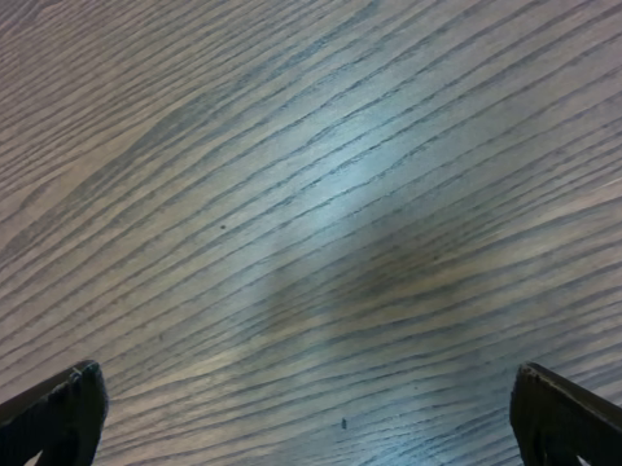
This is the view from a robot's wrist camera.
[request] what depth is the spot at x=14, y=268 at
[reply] I'd estimate 22.5 centimetres.
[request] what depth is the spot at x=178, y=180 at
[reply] I'd estimate 20.7 centimetres.
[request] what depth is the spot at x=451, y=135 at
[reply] I'd estimate 18.6 centimetres.
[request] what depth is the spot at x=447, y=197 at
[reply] I'd estimate 18.7 centimetres.
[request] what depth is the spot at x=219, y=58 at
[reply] I'd estimate 20.1 centimetres.
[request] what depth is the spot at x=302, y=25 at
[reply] I'd estimate 19.4 centimetres.
